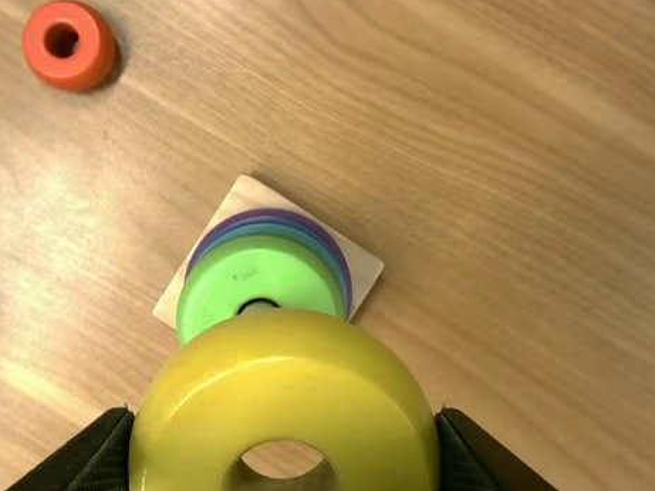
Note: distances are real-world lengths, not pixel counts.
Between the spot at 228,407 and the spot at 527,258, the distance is 255 millimeters.
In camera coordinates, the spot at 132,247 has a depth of 280 millimeters.
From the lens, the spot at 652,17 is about 298 millimeters away.
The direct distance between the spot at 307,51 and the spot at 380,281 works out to 125 millimeters.
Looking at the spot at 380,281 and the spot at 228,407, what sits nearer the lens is the spot at 228,407.
